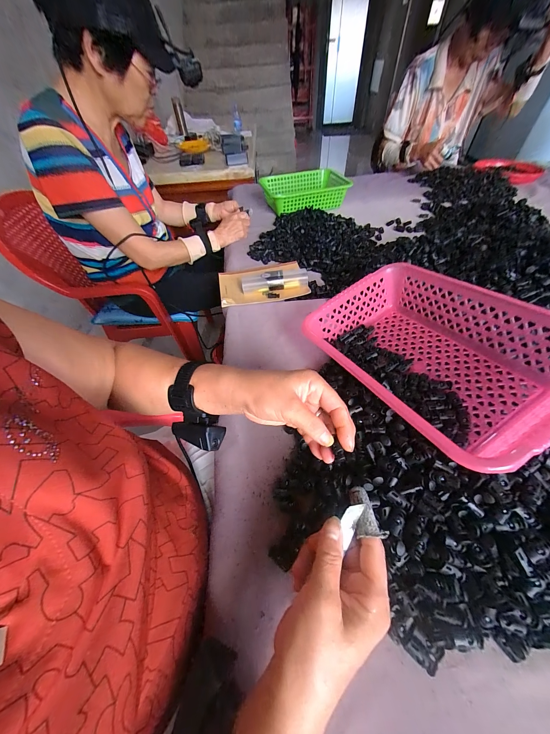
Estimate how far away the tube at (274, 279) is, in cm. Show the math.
Opposite edges: (241, 284), (308, 276)
Actual size: about 16.1 cm
Size in the image = sqrt((308 - 241)^2 + (284 - 276)^2) = 67 px
Focal length: about 250 px
Depth = focal length * actual size / size in the image = 250 * 16.1 / 67 = 60.1 cm
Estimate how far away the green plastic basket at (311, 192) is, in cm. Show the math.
Opposite edges: (263, 193), (352, 185)
Actual size: about 33.2 cm
Size in the image = sqrt((352 - 263)^2 + (193 - 185)^2) = 89 px
Depth = focal length * actual size / size in the image = 250 * 33.2 / 89 = 93.3 cm
